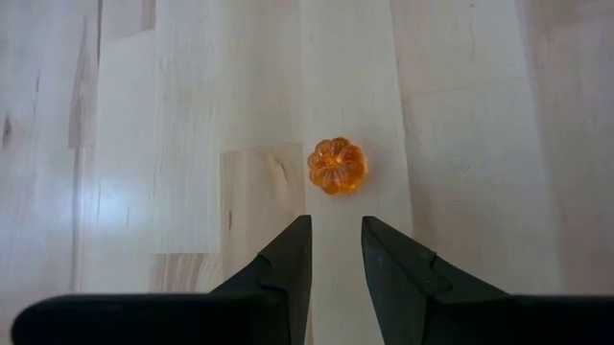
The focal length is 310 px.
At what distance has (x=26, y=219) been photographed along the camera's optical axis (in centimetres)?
19.2

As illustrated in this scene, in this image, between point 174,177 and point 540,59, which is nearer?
point 540,59

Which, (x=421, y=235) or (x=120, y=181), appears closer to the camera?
(x=421, y=235)

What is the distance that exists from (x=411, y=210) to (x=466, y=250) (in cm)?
2.4

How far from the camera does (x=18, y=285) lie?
0.187 m

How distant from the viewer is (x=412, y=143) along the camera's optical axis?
123mm

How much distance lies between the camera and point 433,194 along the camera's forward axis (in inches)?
4.66

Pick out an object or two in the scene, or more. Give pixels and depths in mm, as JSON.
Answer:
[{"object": "orange pumpkin", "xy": [338, 166], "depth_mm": 124}]

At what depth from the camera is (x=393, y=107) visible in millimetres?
127

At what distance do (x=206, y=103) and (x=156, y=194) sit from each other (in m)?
0.054

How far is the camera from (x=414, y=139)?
12.3 cm

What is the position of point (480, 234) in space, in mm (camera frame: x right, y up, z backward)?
(61, -21, -111)

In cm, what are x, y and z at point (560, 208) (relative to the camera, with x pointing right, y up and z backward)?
(8.5, -1.1, -10.5)

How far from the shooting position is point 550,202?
106 mm

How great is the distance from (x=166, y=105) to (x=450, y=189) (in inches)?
5.75

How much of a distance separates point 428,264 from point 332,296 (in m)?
0.065

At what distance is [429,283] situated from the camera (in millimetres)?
62

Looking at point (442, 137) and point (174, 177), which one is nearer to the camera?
point (442, 137)
